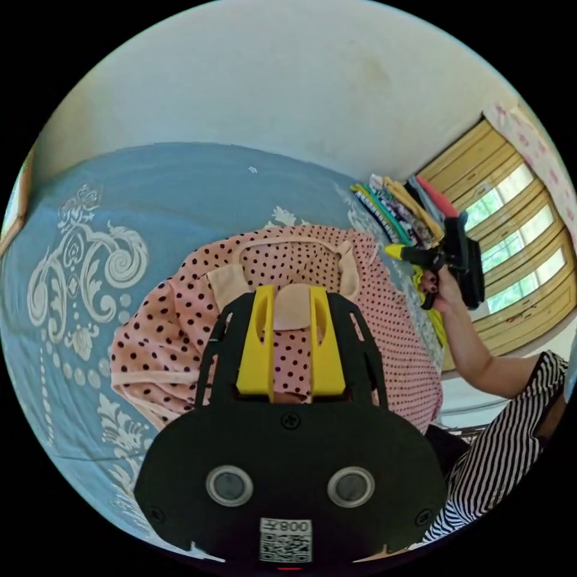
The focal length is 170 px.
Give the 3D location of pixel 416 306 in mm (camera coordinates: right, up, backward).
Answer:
(431, -43, -485)

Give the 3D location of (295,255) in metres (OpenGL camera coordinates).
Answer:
(0.008, 0.062, -0.269)

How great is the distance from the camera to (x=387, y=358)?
30.1 cm

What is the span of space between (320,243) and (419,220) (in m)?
0.472

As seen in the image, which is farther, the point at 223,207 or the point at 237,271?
the point at 223,207

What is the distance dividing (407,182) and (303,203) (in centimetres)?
90.7

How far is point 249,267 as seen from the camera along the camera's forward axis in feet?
0.730

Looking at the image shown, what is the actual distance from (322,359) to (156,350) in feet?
0.503

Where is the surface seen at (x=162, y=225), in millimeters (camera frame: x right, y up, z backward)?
(-178, 95, -185)

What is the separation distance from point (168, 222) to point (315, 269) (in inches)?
9.51

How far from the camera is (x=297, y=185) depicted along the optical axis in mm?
389

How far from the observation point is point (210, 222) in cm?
22.5

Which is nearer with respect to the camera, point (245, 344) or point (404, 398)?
point (245, 344)

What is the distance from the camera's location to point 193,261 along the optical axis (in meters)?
0.178

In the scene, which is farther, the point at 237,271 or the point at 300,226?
the point at 300,226

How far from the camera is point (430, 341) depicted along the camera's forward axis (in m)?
0.461

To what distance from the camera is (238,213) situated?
25.9 cm

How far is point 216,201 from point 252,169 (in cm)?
16.0

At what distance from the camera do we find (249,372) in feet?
0.222

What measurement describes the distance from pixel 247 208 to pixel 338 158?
0.590 meters

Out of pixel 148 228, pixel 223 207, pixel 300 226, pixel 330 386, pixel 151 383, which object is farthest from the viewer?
pixel 300 226

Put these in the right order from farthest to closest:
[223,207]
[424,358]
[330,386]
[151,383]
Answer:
1. [424,358]
2. [223,207]
3. [151,383]
4. [330,386]

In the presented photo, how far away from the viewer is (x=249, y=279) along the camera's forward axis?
0.717 feet
